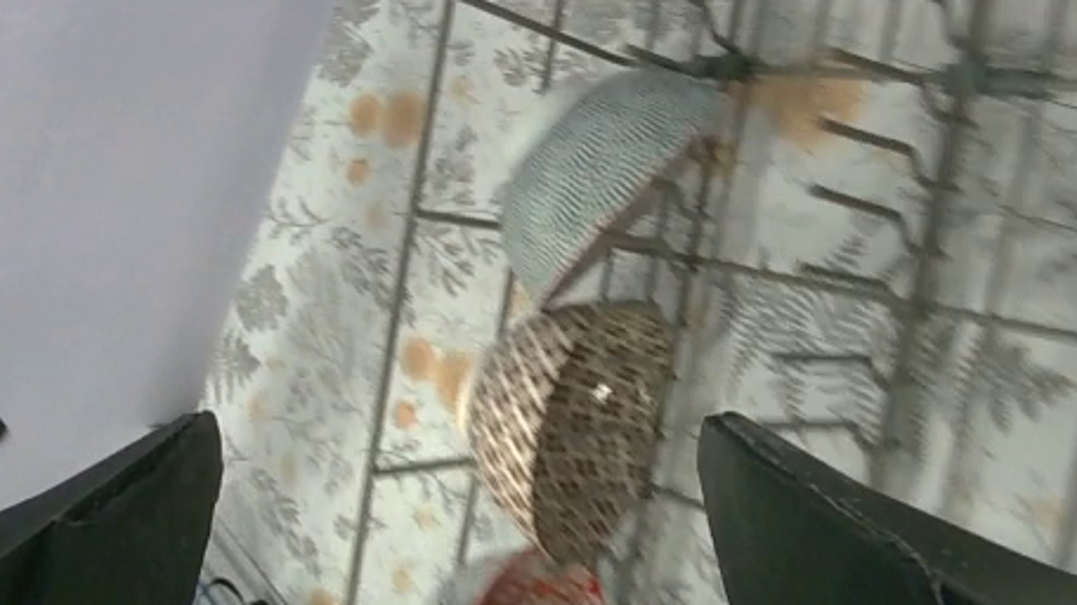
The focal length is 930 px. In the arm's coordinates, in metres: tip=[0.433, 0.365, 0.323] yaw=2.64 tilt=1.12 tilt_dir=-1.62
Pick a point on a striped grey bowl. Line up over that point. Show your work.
Striped grey bowl: pixel (579, 183)
Going straight down, the gripper lands at: (970, 368)
Error right in the image ≈ -0.089 m
Error up in the image ≈ 0.068 m
Image right, in the arm's axes = (cos(yaw), sin(yaw)) = (cos(2.64), sin(2.64)) = (-0.877, 0.481)
Image up, in the arm's axes = (-sin(yaw), cos(yaw)) = (-0.481, -0.877)
Move = error right × image right + error up × image up = -0.089 × (-0.877, 0.481) + 0.068 × (-0.481, -0.877) = (0.045, -0.102) m
New position = tip + move = (0.433, 0.365) + (0.045, -0.102) = (0.478, 0.263) m
Distance to move = √(0.045² + (-0.102)²) = 0.111 m
Lined up before the move (within 0.02 m)? 0.111 ≥ 0.02, so no
